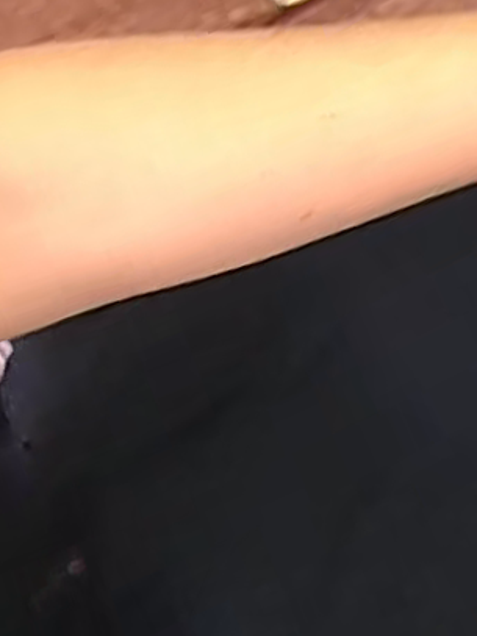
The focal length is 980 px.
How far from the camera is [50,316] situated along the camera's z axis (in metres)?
0.295

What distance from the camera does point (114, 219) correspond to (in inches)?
10.74

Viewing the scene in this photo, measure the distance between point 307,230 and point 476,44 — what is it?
0.238 feet

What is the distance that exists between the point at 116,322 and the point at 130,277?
16.0 cm

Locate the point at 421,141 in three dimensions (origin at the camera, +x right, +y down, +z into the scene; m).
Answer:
(0.052, -0.050, 0.272)

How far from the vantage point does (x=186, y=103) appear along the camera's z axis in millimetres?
267

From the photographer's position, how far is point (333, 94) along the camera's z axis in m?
0.269

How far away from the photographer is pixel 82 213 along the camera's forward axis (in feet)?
0.888

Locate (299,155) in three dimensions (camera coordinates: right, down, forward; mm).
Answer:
(17, -46, 271)

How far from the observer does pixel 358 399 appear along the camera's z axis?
1.440ft

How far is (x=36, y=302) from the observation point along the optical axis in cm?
28.3

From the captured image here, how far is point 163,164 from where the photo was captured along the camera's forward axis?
268 mm

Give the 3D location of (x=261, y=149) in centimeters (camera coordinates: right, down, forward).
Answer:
(0.7, -4.7, 27.1)

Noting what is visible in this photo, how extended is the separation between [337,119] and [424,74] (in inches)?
1.09

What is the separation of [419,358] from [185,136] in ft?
0.675

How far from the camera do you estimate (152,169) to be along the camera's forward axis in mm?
268
